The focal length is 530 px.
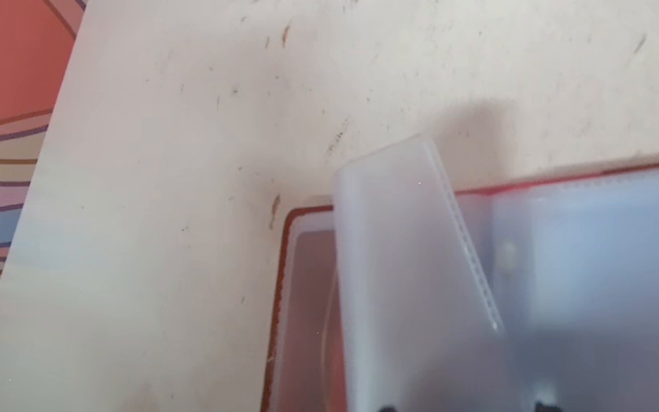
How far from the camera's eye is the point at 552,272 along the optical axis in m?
0.100

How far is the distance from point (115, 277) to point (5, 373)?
154 millimetres

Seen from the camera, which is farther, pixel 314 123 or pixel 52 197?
pixel 52 197

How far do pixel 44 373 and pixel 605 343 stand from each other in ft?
1.039

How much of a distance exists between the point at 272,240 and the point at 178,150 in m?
0.092

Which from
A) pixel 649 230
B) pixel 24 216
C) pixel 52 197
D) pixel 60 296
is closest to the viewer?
pixel 649 230

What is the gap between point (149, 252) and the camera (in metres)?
0.261

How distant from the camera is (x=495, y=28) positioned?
0.123 m

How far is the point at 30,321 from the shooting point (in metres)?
0.379

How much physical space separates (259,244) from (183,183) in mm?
70

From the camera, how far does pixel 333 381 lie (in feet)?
0.453

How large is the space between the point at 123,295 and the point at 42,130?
28.1 cm

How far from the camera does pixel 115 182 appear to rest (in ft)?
1.030

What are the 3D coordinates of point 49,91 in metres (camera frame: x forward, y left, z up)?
(0.496, 0.220, 0.093)

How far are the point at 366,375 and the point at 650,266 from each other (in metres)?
0.059

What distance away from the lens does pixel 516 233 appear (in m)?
0.108

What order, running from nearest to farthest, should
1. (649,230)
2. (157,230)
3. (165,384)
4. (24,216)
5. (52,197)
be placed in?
1. (649,230)
2. (165,384)
3. (157,230)
4. (52,197)
5. (24,216)

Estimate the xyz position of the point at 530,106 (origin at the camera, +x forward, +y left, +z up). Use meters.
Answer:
(0.112, -0.045, 0.021)

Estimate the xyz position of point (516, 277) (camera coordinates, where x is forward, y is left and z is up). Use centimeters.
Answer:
(10.7, -3.9, -1.4)

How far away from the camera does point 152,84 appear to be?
302mm

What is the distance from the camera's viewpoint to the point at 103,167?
33.3cm

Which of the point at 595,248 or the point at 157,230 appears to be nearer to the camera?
the point at 595,248
